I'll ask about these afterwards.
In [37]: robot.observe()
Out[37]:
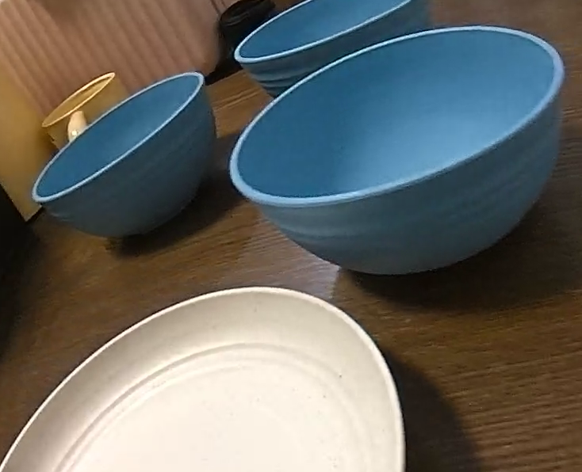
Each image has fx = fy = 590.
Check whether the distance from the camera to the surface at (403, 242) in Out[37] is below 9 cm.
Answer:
no
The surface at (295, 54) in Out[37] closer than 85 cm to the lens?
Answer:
yes
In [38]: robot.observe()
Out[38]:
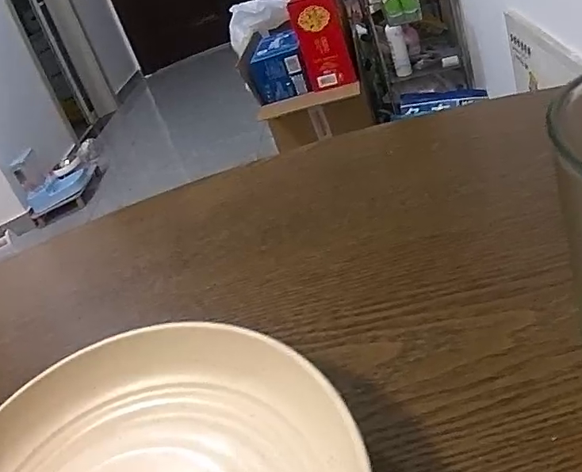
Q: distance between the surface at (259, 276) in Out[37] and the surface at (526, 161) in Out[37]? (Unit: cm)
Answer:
~16.7 cm
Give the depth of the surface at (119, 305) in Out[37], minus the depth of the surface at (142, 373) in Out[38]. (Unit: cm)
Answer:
15.7 cm
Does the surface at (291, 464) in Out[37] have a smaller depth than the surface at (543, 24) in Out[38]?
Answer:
yes
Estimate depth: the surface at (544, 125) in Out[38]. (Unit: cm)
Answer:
~33.2 cm
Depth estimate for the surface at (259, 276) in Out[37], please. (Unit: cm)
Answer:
~32.5 cm
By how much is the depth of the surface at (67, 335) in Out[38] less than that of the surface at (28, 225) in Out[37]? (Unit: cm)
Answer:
29.6 cm
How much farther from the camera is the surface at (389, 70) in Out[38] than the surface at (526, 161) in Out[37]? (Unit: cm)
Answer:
160.4 cm
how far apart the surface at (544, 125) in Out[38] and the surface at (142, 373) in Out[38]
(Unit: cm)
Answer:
~26.7 cm
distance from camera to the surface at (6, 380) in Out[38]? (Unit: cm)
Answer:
~30.8 cm
